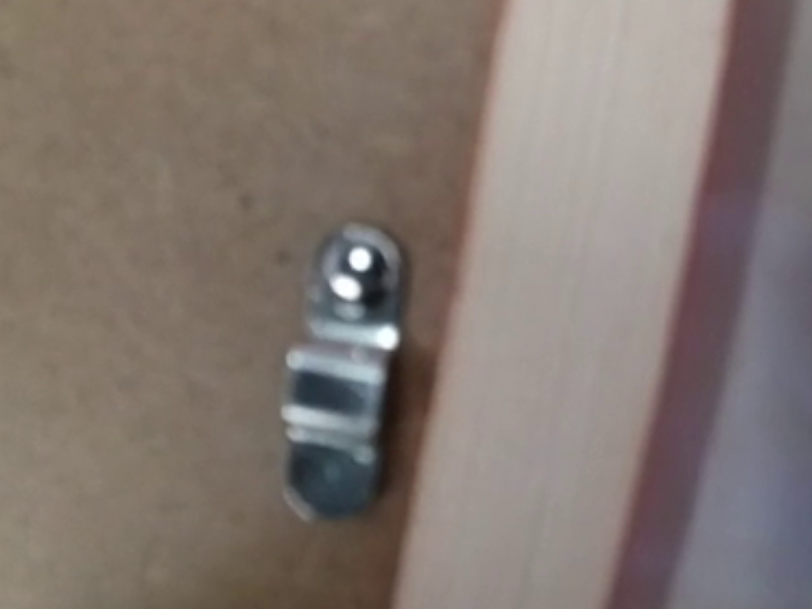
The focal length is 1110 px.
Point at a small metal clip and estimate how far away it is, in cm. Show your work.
Location: (356, 280)
Edges: (318, 518), (362, 226)
Size in pixels = √((362 − 318)² + (518 − 226)²) = 295 px
Physical size ≈ 2.4 cm
Distance from the camera = focal length × physical size ÷ size in pixels = 1110 × 2.4 ÷ 295 = 9.0 cm
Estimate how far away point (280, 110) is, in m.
0.09
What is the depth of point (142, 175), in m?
0.10
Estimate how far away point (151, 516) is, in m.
0.10
